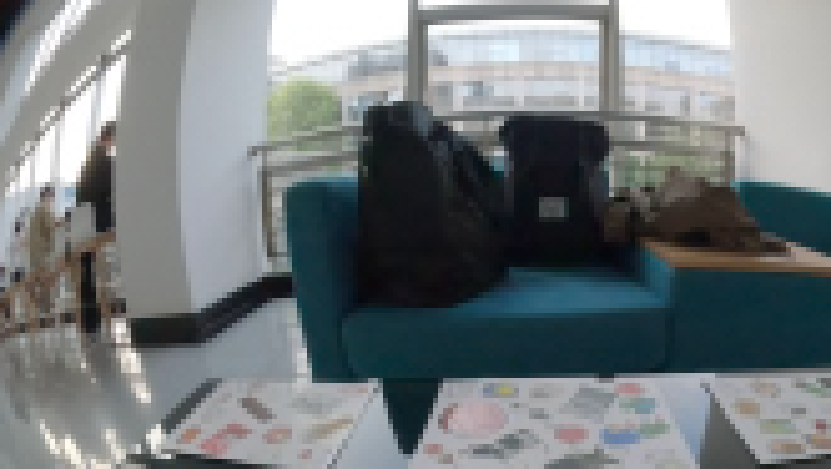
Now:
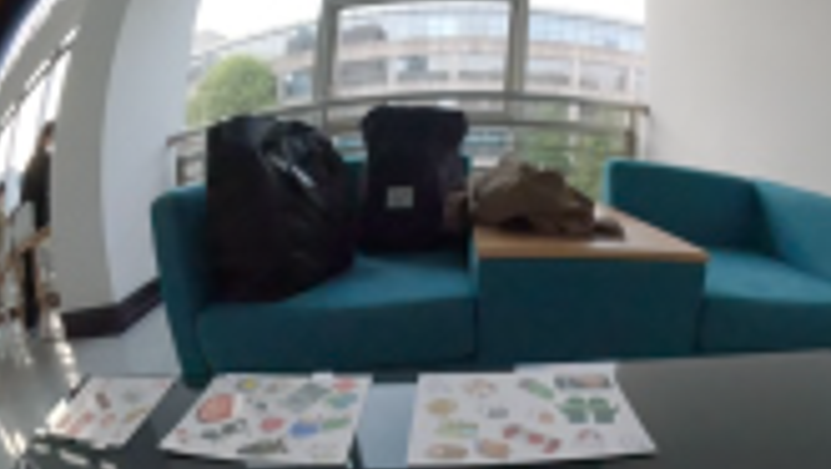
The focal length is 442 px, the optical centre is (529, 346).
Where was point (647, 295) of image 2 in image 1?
[816, 308]
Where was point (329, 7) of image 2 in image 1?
[417, 23]
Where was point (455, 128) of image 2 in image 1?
[599, 141]
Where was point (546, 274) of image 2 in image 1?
[736, 286]
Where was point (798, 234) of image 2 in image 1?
out of view
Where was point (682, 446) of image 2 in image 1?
out of view
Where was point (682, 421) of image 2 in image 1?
out of view
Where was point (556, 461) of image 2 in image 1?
out of view
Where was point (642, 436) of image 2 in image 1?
out of view
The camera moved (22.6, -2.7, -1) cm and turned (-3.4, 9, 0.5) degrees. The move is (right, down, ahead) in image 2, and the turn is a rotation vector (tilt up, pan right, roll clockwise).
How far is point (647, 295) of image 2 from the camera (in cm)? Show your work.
In image 1: (816, 308)
Lens distortion: too large to triangulate
Estimated depth ≈ 83.8 cm
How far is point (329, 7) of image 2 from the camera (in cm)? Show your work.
In image 1: (417, 23)
Lens distortion: too large to triangulate
Estimated depth ≈ 208.2 cm
